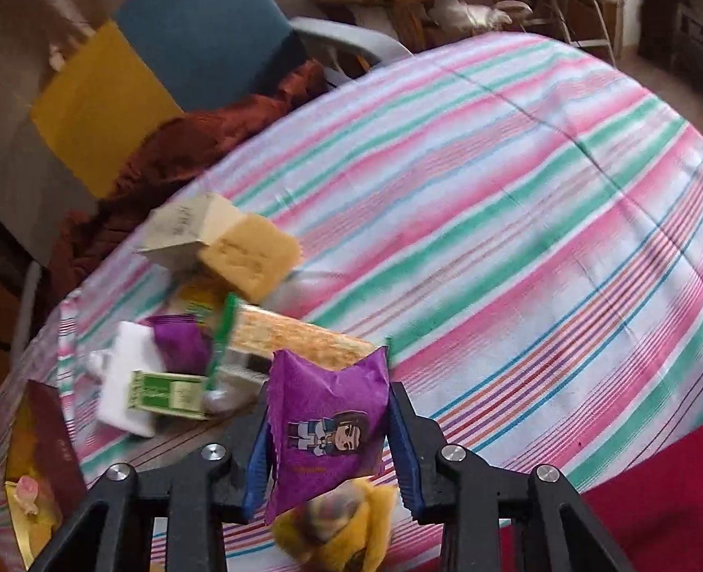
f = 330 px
1. For the surface at (x=146, y=424) and the surface at (x=92, y=183), which is farther from the camera?
A. the surface at (x=92, y=183)
B. the surface at (x=146, y=424)
A
2. So how far is the surface at (x=418, y=554) from the surface at (x=92, y=183)?
A. 110.3 centimetres
B. 38.4 centimetres
C. 65.1 centimetres
A
3. Camera distance of the surface at (x=271, y=272)?
A. 10.2 centimetres
B. 48.6 centimetres
C. 22.3 centimetres
D. 105.9 centimetres
C
4. In this photo, does the surface at (x=420, y=50) lie less than 40 centimetres from the point the shot was taken from?
A. Yes
B. No
B
5. Distance of the surface at (x=420, y=50) relative to the surface at (x=271, y=272)?
A. 83.6 centimetres
B. 42.8 centimetres
C. 163.1 centimetres
A
